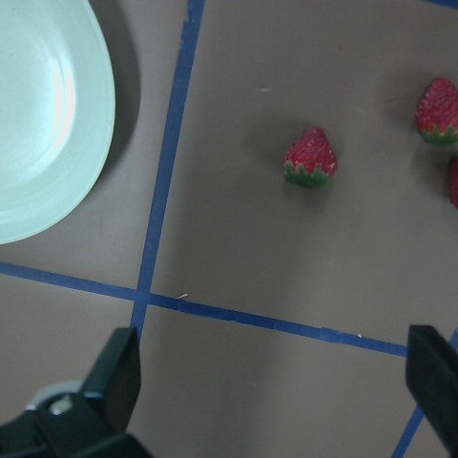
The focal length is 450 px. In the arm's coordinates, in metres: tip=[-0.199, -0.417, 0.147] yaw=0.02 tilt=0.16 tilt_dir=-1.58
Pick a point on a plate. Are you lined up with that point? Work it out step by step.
Plate: pixel (20, 91)
Going straight down, the gripper lands at: (261, 203)
Gap right in the image ≈ -0.146 m
Gap up in the image ≈ 0.077 m
Image right, in the arm's axes = (cos(yaw), sin(yaw)) = (cos(0.02), sin(0.02)) = (1.000, 0.020)
Image up, in the arm's axes = (-sin(yaw), cos(yaw)) = (-0.020, 1.000)
Move = gap right * image right + gap up * image up = -0.146 * (1.000, 0.020) + 0.077 * (-0.020, 1.000) = (-0.148, 0.074) m
Target = tip + move = (-0.199, -0.417) + (-0.148, 0.074) = (-0.347, -0.343) m
Length of the move = sqrt((-0.148)^2 + 0.074^2) = 0.165 m
Lined up (within 0.02 m)? 0.165 >= 0.02, so no
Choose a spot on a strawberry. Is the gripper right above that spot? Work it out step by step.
Strawberry: pixel (445, 112)
Going straight down, the gripper lands at: (261, 203)
Gap right in the image ≈ 0.102 m
Gap up in the image ≈ 0.061 m
Image right, in the arm's axes = (cos(yaw), sin(yaw)) = (cos(0.02), sin(0.02)) = (1.000, 0.020)
Image up, in the arm's axes = (-sin(yaw), cos(yaw)) = (-0.020, 1.000)
Move = gap right * image right + gap up * image up = 0.102 * (1.000, 0.020) + 0.061 * (-0.020, 1.000) = (0.101, 0.063) m
Target = tip + move = (-0.199, -0.417) + (0.101, 0.063) = (-0.098, -0.354) m
Length of the move = sqrt(0.101^2 + 0.063^2) = 0.119 m
Lined up (within 0.02 m)? 0.119 >= 0.02, so no
